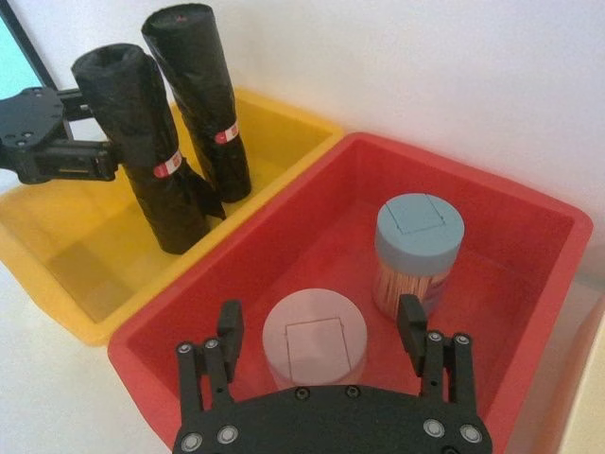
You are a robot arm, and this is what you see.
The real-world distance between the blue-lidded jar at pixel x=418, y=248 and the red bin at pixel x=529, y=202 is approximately 0.09 m.
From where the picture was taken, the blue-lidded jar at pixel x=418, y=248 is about 0.20 m away.
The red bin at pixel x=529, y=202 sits 0.24 m from the camera.
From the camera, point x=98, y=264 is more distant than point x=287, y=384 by 0.15 m.
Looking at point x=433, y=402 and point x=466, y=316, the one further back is point x=466, y=316.
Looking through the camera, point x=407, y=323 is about 0.16 m away.
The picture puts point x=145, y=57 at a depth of 0.22 m.
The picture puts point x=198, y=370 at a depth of 0.14 m.
